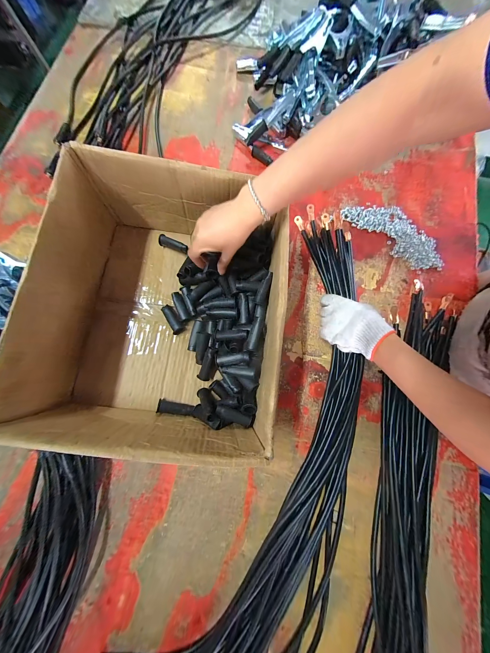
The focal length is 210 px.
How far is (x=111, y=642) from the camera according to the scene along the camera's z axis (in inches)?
13.68

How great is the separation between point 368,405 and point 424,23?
2.735 feet

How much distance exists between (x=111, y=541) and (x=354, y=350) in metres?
0.549

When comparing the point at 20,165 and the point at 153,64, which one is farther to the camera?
the point at 153,64

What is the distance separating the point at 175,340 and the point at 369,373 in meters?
0.399

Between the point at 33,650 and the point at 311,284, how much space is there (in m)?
0.766

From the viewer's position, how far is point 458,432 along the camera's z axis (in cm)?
23.6

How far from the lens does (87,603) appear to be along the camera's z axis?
1.173ft

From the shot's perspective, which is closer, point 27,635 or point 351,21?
point 27,635

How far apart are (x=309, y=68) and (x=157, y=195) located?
1.707 feet

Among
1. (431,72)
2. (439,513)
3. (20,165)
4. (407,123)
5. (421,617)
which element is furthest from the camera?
(20,165)

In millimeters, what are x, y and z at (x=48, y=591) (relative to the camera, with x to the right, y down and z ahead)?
(-313, 421, 334)

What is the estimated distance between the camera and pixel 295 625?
0.340 m

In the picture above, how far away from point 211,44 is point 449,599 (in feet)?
4.859

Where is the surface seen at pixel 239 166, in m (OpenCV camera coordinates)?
(-0.013, -0.411, 0.541)

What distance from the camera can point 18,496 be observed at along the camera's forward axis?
395 mm

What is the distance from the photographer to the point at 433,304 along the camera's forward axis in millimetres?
452

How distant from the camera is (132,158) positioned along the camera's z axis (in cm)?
30.5

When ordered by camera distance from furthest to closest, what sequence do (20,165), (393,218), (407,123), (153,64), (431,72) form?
(153,64) → (20,165) → (393,218) → (407,123) → (431,72)

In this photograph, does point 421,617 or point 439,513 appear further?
point 439,513

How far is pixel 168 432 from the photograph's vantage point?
317 mm

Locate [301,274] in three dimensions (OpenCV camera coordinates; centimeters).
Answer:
(12.8, -11.7, 47.6)

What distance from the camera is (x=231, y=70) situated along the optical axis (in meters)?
0.628
